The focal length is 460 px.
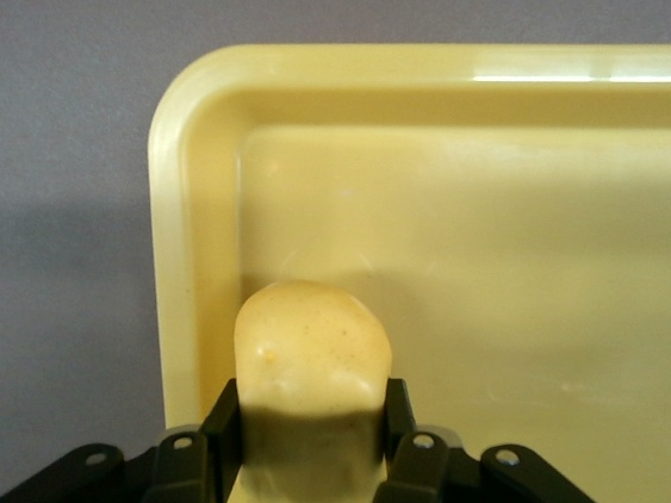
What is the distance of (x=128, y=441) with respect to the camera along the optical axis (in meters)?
0.214

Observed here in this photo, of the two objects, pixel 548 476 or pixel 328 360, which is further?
pixel 328 360

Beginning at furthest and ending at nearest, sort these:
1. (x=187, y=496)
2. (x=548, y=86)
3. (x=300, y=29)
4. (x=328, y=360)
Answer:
(x=300, y=29) → (x=548, y=86) → (x=328, y=360) → (x=187, y=496)

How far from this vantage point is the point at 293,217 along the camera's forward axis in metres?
0.199

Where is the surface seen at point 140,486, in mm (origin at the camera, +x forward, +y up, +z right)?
(108, -55, -45)

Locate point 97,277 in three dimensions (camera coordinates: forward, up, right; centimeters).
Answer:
(20.0, -1.1, -10.3)

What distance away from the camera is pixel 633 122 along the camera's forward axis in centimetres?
17.8

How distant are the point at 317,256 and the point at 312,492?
9.5 centimetres

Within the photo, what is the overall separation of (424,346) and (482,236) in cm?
5.4

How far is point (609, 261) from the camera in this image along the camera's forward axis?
191 millimetres

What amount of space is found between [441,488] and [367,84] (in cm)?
12.9

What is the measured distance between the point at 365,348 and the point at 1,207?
0.172m

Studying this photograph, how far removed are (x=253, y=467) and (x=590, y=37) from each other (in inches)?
7.72

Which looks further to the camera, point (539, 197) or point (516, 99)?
point (539, 197)

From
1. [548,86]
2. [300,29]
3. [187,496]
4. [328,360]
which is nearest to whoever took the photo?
[187,496]

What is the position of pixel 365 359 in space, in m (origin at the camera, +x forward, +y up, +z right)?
(0.136, -0.032, 0.009)

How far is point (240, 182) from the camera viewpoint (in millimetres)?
196

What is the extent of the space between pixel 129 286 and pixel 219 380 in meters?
0.056

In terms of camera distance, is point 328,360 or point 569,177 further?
point 569,177

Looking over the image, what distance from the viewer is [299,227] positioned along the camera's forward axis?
199 mm

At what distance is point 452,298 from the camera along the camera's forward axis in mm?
198

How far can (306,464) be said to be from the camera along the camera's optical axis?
0.437 ft

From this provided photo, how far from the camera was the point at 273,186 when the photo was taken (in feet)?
0.648
